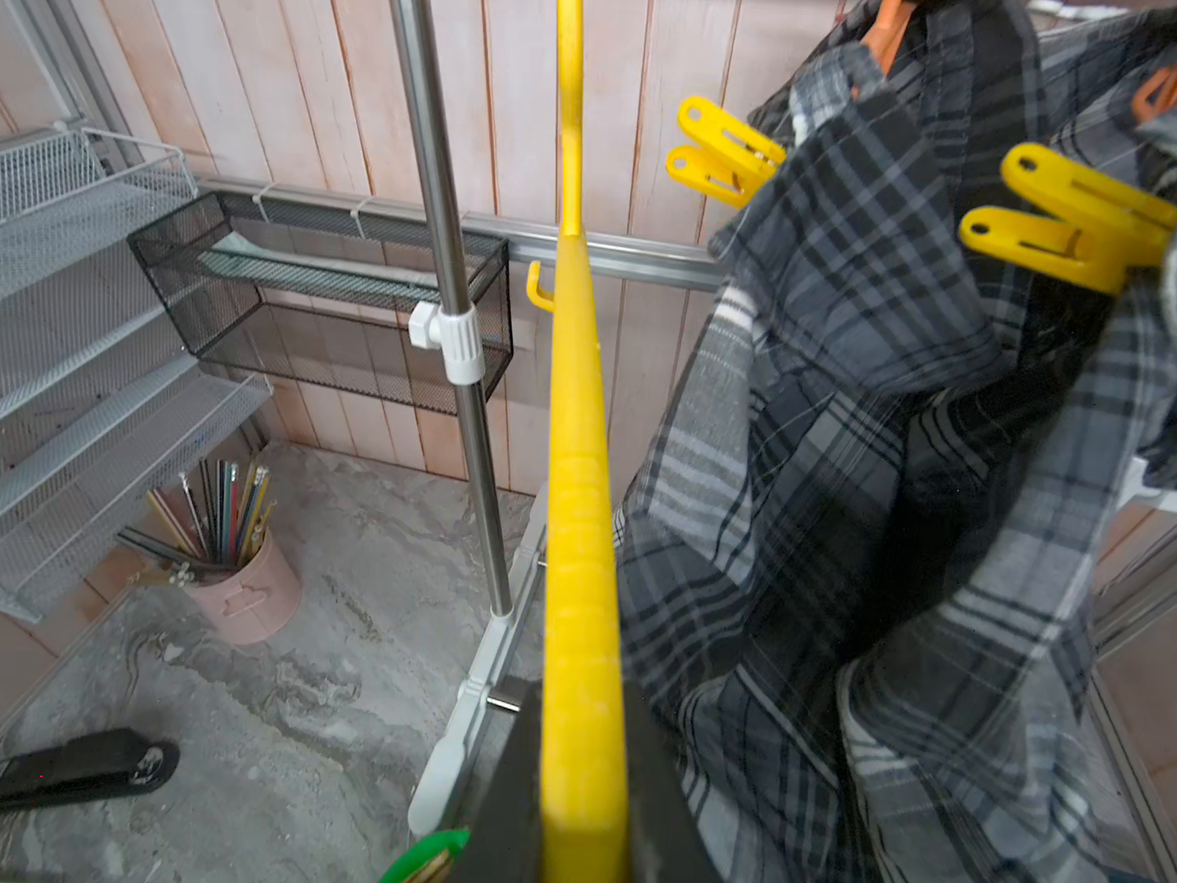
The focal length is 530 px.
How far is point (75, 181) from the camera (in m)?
0.54
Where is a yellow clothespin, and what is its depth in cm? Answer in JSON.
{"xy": [1108, 229], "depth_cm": 12.5}
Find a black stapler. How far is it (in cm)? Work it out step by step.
Pixel: (112, 763)
Edge pixels: (70, 741), (78, 802)
Size in pixels = sqrt((78 - 70)**2 + (802 - 741)**2) = 62 px
Physical size ~ 5.8 cm
Depth = focal length * physical size / size in pixels = 530 * 5.8 / 62 = 49.6 cm
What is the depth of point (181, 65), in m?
0.54
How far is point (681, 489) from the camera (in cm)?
17.3
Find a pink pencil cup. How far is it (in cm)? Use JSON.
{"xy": [248, 606], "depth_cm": 57.7}
